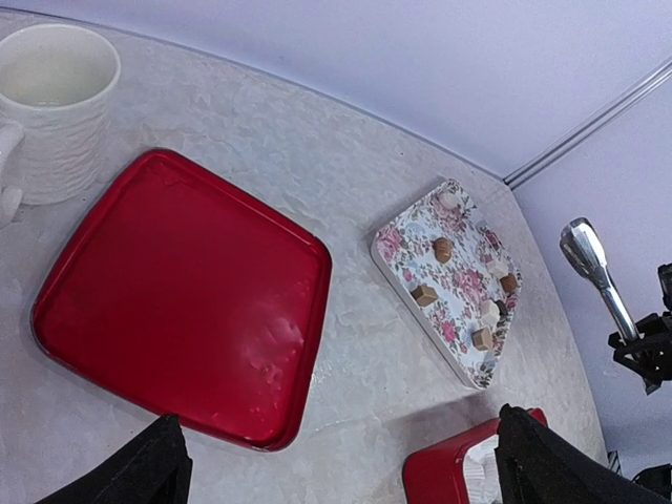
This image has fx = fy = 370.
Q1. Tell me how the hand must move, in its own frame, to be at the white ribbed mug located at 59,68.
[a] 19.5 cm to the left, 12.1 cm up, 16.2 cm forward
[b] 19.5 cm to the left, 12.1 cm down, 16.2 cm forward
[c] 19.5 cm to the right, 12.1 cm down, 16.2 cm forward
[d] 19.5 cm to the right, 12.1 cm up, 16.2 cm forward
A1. a

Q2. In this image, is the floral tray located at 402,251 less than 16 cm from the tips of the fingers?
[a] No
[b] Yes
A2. a

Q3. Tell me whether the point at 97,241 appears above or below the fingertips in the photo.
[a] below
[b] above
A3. b

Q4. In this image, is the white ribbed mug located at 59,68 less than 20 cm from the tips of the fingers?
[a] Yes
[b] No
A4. b

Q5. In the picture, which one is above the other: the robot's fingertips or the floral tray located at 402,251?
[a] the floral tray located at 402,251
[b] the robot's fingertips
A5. a

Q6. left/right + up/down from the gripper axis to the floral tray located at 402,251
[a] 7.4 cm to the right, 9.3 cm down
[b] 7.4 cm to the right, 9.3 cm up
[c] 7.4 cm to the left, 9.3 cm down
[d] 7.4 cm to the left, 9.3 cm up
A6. a

